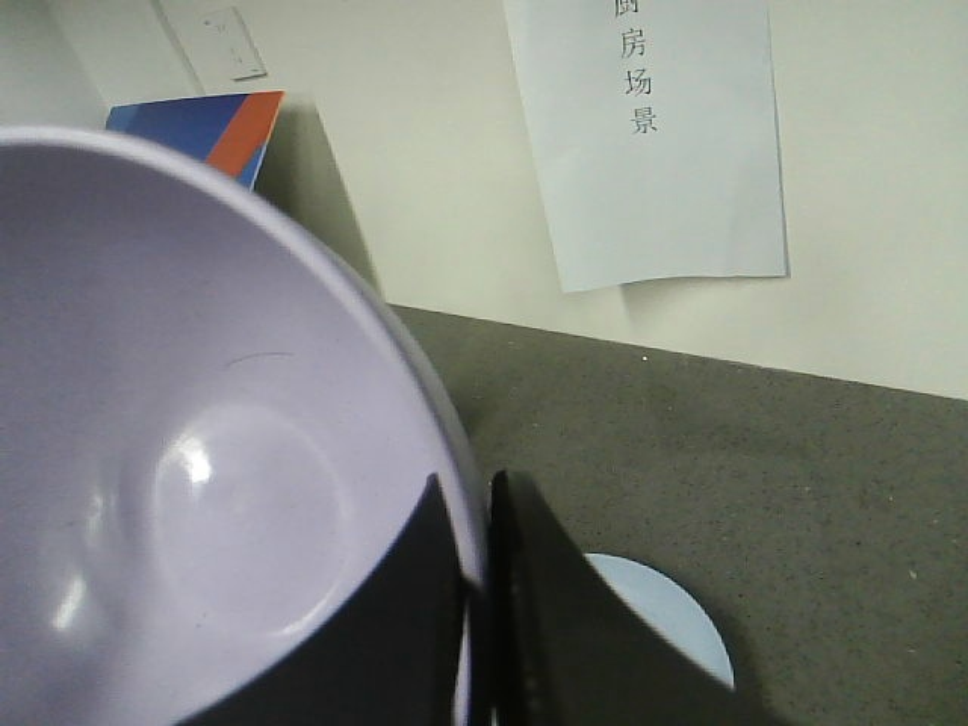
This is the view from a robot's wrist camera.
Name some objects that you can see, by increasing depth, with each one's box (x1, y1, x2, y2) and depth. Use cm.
- light blue plate: [587, 554, 735, 690]; 54.1 cm
- white paper sign: [505, 0, 788, 292]; 63.7 cm
- white wall switch: [200, 6, 266, 80]; 97.6 cm

